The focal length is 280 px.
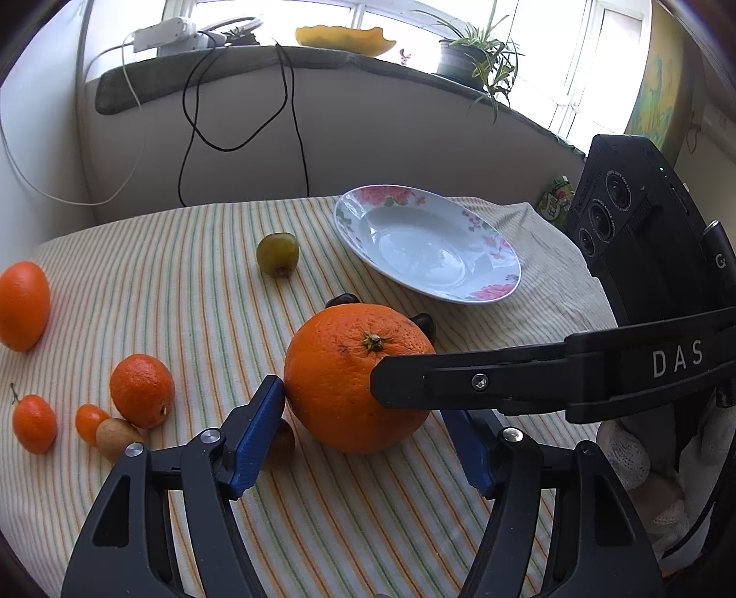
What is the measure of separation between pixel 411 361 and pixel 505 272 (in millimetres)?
190

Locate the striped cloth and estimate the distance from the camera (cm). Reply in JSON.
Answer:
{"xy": [184, 285], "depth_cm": 18.1}

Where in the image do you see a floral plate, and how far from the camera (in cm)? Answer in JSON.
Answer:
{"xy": [483, 295], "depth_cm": 20.0}

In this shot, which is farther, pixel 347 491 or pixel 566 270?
pixel 566 270

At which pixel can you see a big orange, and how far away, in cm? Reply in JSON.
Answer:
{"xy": [354, 377], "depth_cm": 10.1}

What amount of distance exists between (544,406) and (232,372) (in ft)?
0.497

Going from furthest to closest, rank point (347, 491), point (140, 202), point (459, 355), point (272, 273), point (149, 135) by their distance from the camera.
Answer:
point (140, 202) > point (149, 135) > point (272, 273) > point (347, 491) > point (459, 355)

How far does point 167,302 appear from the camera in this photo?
16.8 centimetres

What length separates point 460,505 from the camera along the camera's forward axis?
114 millimetres

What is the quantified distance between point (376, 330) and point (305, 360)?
1.22 inches

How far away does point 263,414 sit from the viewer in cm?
8.9

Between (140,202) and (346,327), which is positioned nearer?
(346,327)

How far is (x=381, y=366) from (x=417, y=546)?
3.83 inches

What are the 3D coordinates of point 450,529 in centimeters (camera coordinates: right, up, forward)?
(4.4, -11.3, 10.5)

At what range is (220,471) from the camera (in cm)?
6.1

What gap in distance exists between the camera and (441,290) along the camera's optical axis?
0.218 m

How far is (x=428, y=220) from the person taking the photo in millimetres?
293

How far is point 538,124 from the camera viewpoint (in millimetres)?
532

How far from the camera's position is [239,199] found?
450 mm

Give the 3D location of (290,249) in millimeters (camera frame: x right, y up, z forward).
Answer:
(-52, 41, 198)

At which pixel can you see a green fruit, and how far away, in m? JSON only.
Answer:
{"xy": [277, 255], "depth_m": 0.193}
